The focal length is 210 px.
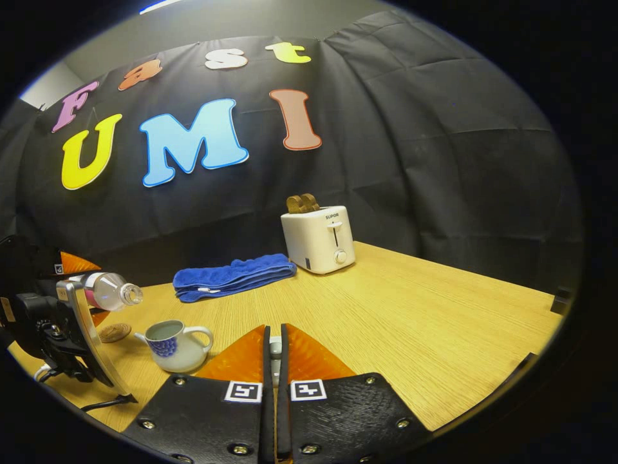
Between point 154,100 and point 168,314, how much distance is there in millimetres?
879

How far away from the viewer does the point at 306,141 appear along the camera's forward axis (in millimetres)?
719

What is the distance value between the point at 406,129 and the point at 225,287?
817 millimetres

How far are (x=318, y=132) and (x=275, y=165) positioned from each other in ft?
0.830

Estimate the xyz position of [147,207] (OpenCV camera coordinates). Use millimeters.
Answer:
(-523, -97, 521)

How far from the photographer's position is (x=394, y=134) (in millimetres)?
635

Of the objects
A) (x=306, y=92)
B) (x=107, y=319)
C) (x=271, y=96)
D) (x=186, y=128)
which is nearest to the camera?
(x=107, y=319)

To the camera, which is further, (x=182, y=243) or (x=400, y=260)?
(x=182, y=243)

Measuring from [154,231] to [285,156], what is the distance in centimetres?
54.2

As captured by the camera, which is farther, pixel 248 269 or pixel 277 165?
pixel 277 165

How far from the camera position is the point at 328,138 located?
0.754m

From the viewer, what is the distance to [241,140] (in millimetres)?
623

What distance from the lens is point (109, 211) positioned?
1.509 ft

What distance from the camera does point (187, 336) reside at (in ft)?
0.617

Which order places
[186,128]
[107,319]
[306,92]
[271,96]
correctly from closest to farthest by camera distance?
1. [107,319]
2. [186,128]
3. [271,96]
4. [306,92]

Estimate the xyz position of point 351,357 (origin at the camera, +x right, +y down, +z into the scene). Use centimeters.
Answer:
(5.6, 16.0, 19.3)

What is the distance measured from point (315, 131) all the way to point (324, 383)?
0.848m

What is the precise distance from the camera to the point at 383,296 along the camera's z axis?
32.8cm

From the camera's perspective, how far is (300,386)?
62 mm

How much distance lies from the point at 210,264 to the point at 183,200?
0.259 meters

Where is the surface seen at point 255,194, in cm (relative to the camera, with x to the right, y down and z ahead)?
(-17.5, -14.3, 65.7)

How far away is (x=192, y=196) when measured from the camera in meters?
0.579

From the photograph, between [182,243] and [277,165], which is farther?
[277,165]
